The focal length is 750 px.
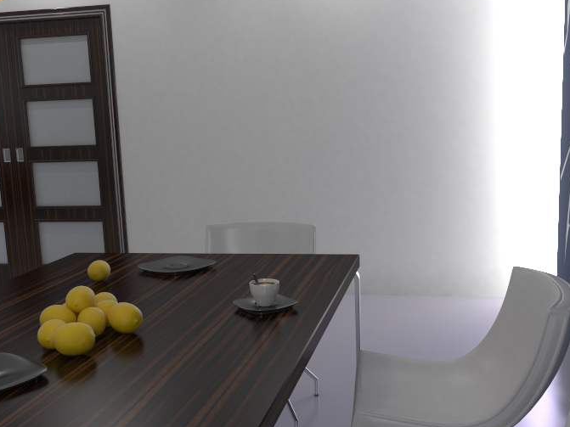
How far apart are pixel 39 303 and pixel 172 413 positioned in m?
0.98

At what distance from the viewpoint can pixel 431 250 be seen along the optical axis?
509 centimetres

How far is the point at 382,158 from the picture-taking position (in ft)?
16.6

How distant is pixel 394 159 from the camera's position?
16.6 feet

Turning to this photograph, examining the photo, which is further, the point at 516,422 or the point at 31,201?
the point at 31,201

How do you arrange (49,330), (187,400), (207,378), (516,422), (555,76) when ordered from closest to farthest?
1. (187,400)
2. (207,378)
3. (49,330)
4. (516,422)
5. (555,76)

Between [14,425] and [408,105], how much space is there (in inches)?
159

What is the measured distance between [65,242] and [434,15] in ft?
10.2

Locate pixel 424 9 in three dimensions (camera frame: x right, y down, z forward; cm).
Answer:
(89, -130, 488)

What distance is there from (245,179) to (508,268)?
6.16 feet

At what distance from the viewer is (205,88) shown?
526 centimetres

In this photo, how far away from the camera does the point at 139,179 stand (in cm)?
546

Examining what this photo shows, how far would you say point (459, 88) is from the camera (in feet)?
16.1

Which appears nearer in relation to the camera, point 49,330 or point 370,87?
point 49,330

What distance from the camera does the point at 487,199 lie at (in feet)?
16.3

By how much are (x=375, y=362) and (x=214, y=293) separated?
0.58 metres

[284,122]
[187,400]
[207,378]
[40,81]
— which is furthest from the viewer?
[40,81]

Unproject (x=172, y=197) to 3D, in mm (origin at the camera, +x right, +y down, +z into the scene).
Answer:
(-814, -115, 5426)

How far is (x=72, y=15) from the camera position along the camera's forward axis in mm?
5371

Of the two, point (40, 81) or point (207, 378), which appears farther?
point (40, 81)

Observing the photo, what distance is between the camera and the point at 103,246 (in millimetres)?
5640

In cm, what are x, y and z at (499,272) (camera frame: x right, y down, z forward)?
(143, 39, 502)

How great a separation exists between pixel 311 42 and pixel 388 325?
1.95 meters
